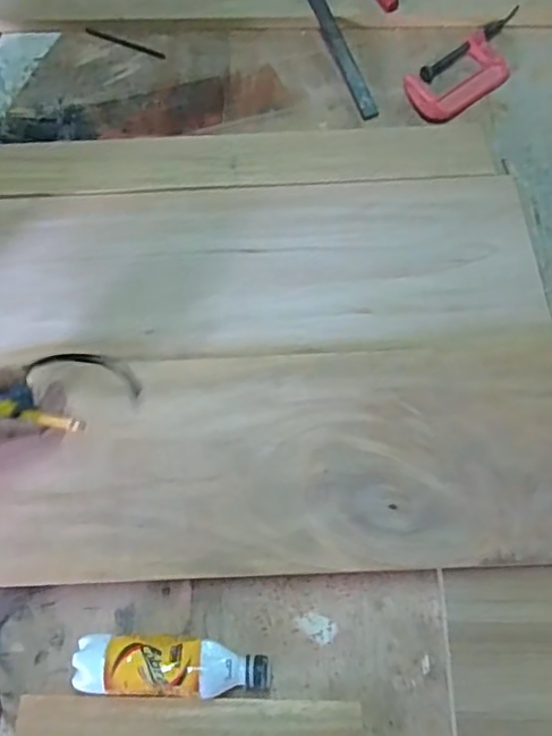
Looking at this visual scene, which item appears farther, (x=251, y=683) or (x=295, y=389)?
(x=295, y=389)

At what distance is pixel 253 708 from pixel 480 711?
224mm

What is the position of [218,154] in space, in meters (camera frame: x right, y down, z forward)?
(-0.082, -0.299, 0.906)

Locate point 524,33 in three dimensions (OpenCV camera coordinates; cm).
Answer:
(39.3, -53.1, 105.5)

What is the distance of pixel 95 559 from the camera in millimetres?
658

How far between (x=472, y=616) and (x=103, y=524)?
39.7 cm

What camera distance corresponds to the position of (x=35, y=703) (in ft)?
2.073

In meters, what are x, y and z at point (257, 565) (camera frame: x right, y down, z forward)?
(-0.019, 0.206, 0.663)

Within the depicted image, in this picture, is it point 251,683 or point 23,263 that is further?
point 23,263

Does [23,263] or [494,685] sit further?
[23,263]

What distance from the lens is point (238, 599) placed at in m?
0.695

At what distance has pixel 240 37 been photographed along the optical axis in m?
1.061

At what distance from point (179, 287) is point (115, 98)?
1.348ft

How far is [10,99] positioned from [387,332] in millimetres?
715

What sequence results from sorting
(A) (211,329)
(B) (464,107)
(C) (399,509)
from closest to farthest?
(C) (399,509) → (A) (211,329) → (B) (464,107)

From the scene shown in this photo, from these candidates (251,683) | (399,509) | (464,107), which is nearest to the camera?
(251,683)

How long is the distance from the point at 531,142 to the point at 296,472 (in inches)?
24.65

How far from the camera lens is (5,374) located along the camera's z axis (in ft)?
2.107

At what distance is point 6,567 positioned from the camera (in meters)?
0.649

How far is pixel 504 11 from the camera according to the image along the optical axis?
41.50 inches

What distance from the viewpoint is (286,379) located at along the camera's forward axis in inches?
29.44

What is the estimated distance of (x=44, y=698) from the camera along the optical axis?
636 millimetres

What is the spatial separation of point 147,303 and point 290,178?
28.3 cm
